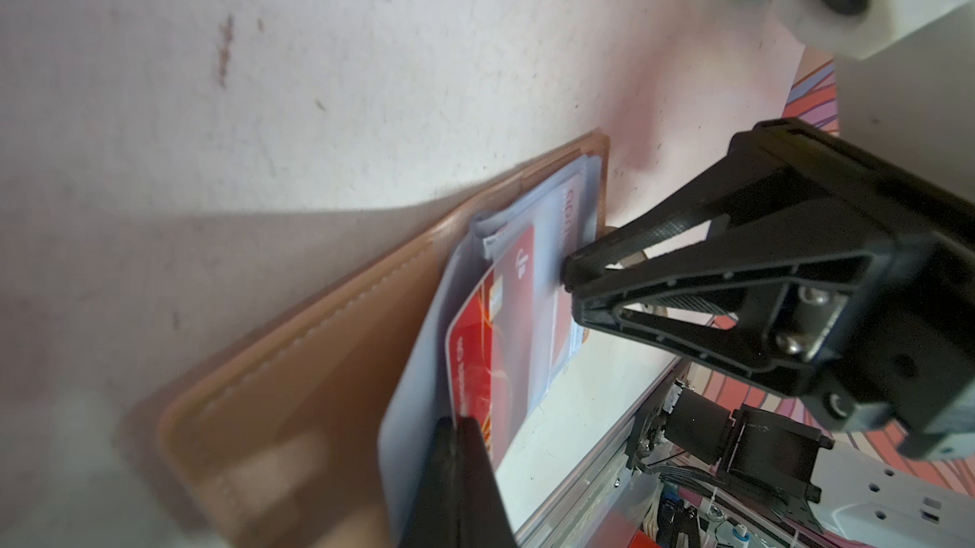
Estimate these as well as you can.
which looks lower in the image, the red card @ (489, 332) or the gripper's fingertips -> The gripper's fingertips
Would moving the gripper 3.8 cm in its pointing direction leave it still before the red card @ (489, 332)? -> No
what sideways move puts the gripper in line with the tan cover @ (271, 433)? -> Left 3.9 cm
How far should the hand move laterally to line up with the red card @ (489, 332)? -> Right 1.1 cm
